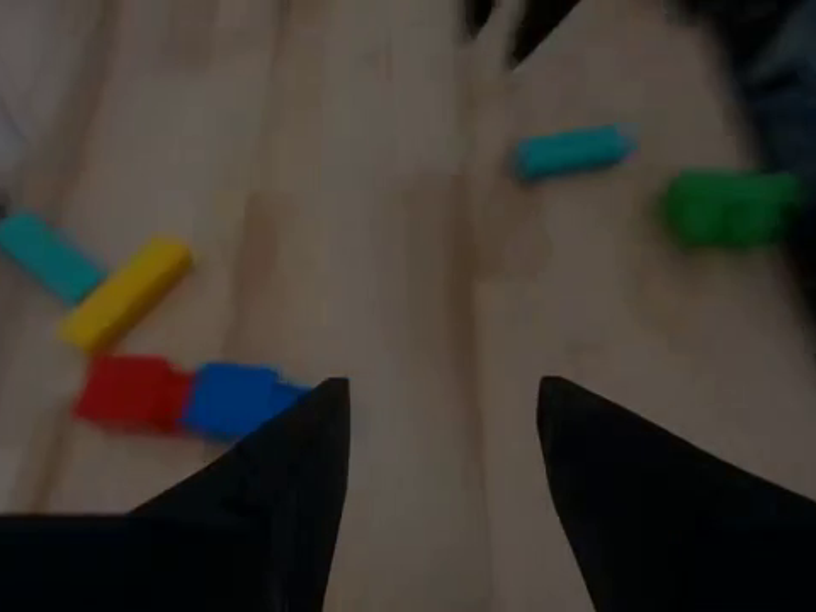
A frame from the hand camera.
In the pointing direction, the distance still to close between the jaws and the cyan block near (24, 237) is 207 mm.
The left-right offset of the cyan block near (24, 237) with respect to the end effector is 223 mm left.
